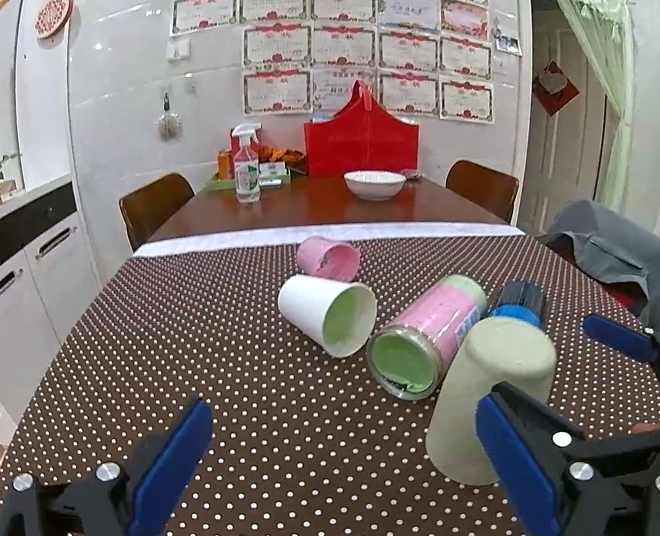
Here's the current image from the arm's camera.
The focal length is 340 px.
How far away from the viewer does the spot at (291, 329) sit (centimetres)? ~37.8 centimetres
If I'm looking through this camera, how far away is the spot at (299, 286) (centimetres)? ~35.3 centimetres
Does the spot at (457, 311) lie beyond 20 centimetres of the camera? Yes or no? yes
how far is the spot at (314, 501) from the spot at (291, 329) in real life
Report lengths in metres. ~0.208 metres
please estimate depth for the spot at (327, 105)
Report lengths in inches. ~51.4 inches
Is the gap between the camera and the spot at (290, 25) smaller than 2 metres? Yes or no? yes
